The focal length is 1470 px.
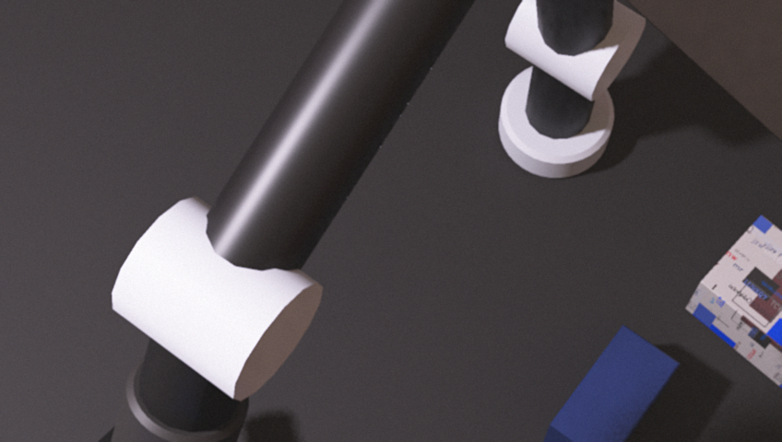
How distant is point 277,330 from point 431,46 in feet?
0.465

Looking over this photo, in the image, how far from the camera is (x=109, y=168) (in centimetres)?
113.2

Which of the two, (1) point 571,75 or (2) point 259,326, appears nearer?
(2) point 259,326

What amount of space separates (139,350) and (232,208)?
45.6 cm

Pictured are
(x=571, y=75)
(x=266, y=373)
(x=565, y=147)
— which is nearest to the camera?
(x=266, y=373)

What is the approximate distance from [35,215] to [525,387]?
39.1 centimetres

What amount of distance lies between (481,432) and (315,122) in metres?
0.469

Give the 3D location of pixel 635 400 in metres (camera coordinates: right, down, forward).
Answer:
(0.167, 0.122, 1.003)

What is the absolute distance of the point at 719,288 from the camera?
1.028m

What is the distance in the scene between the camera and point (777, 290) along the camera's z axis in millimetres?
1028

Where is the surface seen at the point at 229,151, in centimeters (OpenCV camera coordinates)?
(-12.5, -5.4, 113.7)

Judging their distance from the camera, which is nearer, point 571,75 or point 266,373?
point 266,373

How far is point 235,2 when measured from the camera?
118.6 centimetres

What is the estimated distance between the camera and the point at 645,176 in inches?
44.35

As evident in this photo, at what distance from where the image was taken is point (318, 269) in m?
1.100

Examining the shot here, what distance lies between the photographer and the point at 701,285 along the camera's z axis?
103.5cm

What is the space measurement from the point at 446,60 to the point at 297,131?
53.8 centimetres

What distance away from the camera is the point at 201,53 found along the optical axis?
1168mm

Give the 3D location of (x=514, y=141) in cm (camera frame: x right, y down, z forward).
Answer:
(9.2, -6.0, 110.3)

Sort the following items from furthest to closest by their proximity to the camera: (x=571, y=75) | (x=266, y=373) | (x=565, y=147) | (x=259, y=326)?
1. (x=565, y=147)
2. (x=571, y=75)
3. (x=266, y=373)
4. (x=259, y=326)

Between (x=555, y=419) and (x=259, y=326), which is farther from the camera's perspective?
(x=555, y=419)

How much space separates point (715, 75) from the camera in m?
2.205

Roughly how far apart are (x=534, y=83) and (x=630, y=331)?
189 mm
